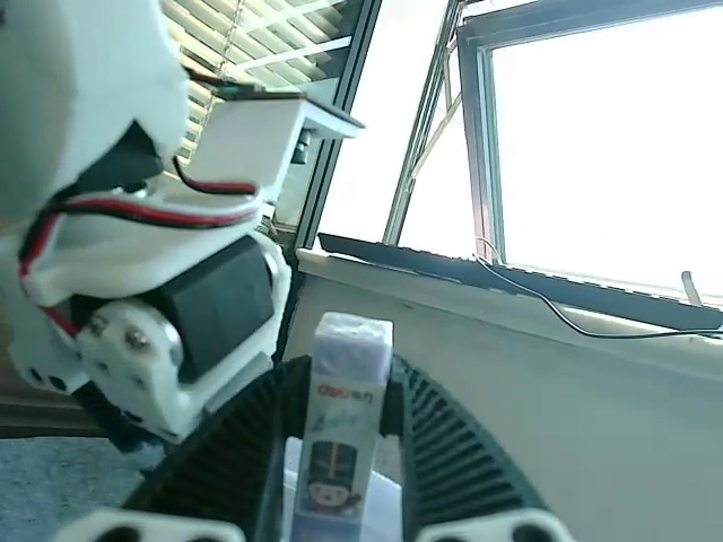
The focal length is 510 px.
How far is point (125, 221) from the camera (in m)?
0.11
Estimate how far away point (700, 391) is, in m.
0.38
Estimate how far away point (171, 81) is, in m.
0.11
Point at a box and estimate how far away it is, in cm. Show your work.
Position in the image: (339, 442)
Edges: (305, 425), (378, 433)
Apparent span = √((378 - 305)² + (433 - 425)²) = 73 px
Real span ≈ 1.7 cm
Distance = focal length · real span / apparent span = 510 · 1.7 / 73 = 11.9 cm
